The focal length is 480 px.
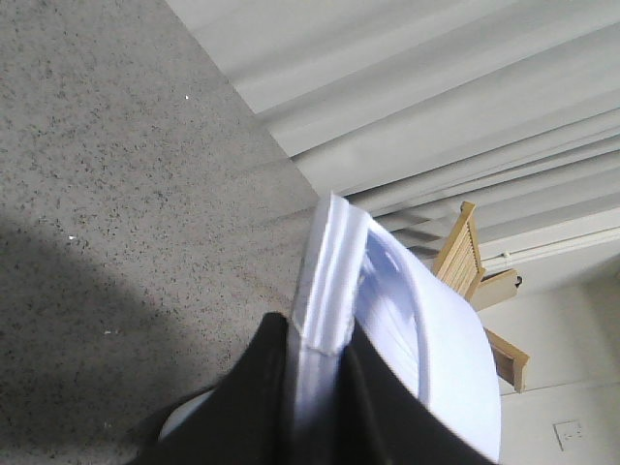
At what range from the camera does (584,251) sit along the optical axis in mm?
1363

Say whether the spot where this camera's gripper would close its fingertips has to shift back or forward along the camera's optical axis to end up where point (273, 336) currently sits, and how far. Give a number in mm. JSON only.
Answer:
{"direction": "back", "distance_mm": 19}

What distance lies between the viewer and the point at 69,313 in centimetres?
27.5

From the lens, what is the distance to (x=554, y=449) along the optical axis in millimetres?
1526

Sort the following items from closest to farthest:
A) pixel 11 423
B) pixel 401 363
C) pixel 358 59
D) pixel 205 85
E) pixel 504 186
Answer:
pixel 401 363 < pixel 11 423 < pixel 205 85 < pixel 358 59 < pixel 504 186

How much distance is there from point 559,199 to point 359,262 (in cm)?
113.6

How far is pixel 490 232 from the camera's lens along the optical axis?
1.21m

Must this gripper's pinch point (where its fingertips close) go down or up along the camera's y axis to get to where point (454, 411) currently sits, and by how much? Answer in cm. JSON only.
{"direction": "down", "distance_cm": 2.3}

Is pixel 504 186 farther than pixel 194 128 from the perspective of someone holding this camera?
Yes

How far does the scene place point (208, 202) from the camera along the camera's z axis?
47.8 centimetres

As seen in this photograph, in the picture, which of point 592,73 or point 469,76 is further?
point 592,73

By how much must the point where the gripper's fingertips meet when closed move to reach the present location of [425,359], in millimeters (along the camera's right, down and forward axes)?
(33, 8, 19)

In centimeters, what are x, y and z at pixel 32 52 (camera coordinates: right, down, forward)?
(-17.6, -10.1, 30.5)

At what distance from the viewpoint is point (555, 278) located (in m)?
1.54

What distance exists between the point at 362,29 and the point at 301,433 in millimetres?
587

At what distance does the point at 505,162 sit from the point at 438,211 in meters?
0.23

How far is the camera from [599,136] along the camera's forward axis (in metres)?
0.85

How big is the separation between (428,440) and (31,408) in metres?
0.24

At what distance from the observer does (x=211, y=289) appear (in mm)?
435

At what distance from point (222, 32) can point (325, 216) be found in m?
0.54

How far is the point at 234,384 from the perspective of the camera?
0.08 meters

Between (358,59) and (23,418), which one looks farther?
(358,59)

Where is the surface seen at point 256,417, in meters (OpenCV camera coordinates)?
(-0.008, 0.030, 0.071)

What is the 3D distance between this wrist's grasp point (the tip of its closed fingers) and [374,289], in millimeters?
48

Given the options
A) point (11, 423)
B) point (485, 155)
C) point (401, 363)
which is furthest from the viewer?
point (485, 155)

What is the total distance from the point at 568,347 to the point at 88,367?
1.69 m

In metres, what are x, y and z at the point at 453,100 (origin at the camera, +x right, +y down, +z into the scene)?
(0.226, -0.178, 0.755)
